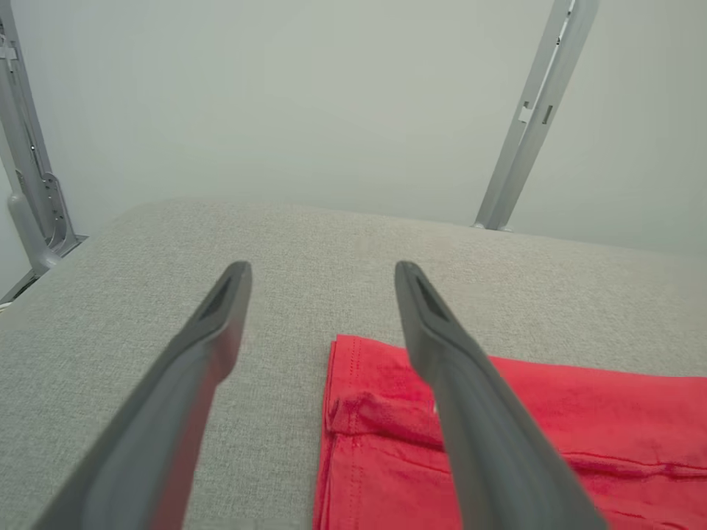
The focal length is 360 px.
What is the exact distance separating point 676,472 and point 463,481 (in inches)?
10.28

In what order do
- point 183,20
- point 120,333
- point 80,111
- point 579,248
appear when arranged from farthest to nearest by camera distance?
point 80,111
point 183,20
point 579,248
point 120,333

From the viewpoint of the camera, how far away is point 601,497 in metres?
0.216

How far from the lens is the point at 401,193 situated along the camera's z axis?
0.784 m

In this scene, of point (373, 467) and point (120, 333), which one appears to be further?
point (120, 333)

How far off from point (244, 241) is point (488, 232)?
0.322 m

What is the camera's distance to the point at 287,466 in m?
0.206

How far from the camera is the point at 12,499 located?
0.538ft

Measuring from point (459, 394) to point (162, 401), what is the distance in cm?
5.5

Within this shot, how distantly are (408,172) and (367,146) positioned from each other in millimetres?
101

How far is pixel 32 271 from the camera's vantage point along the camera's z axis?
2.244ft

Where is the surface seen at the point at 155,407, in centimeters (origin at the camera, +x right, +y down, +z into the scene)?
(-3.5, 2.5, 6.0)

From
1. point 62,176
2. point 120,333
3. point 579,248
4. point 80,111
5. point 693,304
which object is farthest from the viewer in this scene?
point 62,176

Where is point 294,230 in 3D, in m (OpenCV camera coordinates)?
(-0.070, -0.042, 0.421)

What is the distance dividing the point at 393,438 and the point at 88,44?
0.825 meters

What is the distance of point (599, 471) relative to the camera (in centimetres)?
22.7

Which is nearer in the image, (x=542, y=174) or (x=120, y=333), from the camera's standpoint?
(x=120, y=333)

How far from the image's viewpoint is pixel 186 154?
2.362 ft

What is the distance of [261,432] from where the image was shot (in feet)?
0.714

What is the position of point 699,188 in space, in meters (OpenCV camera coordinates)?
(0.719, -0.161, 0.791)

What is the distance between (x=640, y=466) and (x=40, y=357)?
40.0 cm

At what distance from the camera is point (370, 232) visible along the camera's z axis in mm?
442

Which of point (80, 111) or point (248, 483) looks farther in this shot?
point (80, 111)
